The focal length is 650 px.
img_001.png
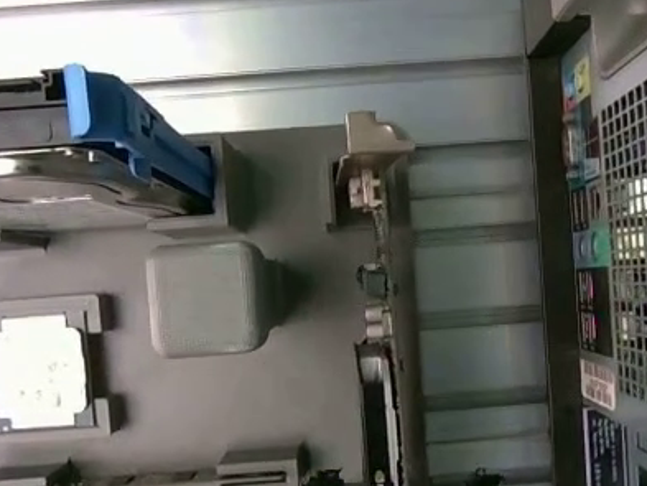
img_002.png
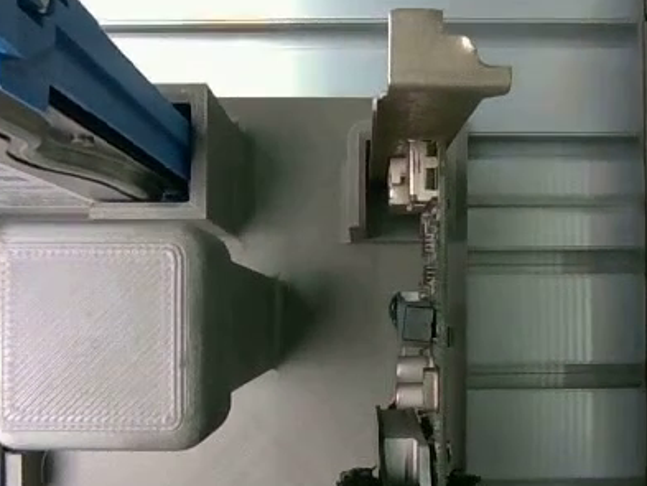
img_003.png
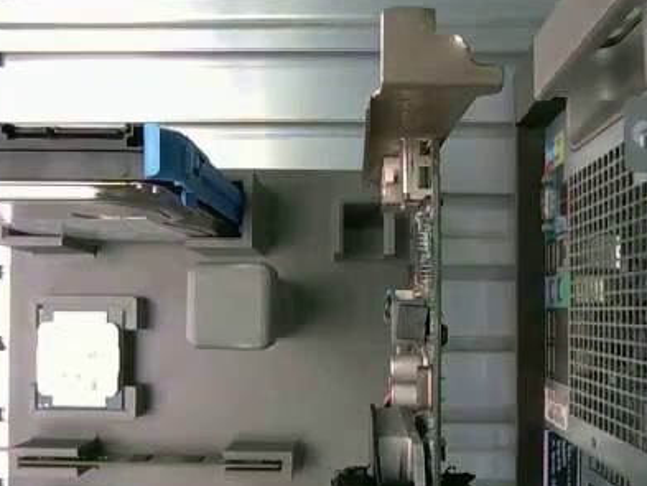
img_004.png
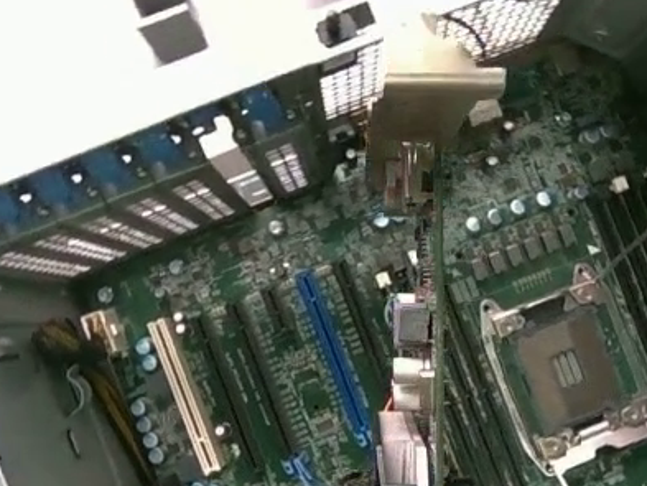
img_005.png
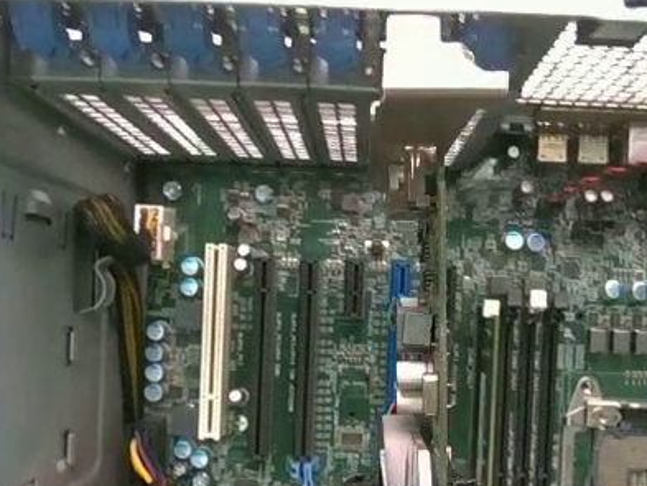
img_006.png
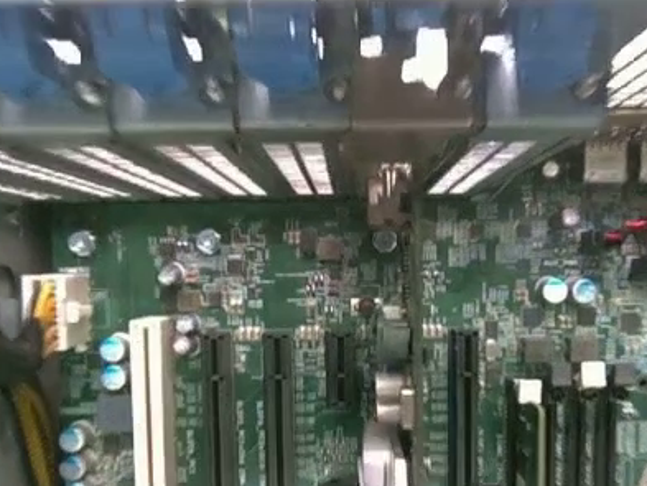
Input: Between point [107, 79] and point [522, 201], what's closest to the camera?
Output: point [107, 79]
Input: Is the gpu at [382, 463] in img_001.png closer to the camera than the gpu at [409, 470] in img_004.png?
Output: nope
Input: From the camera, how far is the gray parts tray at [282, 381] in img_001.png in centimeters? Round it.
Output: about 30 centimetres
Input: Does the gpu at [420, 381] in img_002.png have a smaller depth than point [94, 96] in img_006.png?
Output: nope
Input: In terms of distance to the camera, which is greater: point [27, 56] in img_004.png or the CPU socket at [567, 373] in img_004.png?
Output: point [27, 56] in img_004.png
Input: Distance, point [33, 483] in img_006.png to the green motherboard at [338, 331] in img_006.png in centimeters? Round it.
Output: about 11 centimetres
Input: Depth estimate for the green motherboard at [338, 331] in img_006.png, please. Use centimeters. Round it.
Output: about 21 centimetres
